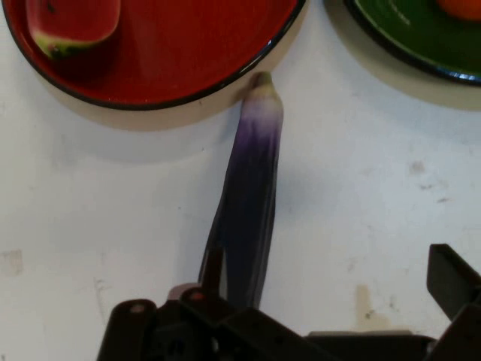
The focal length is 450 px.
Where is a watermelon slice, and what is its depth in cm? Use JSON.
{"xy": [71, 25], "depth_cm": 32.0}
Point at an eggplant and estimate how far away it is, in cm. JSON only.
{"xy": [252, 218], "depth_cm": 28.8}
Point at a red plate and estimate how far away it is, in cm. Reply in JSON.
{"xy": [189, 68], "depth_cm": 35.0}
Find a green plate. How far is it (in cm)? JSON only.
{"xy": [406, 38], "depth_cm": 30.6}
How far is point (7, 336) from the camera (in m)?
0.349
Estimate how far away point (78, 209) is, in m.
0.354
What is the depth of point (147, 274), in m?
0.335
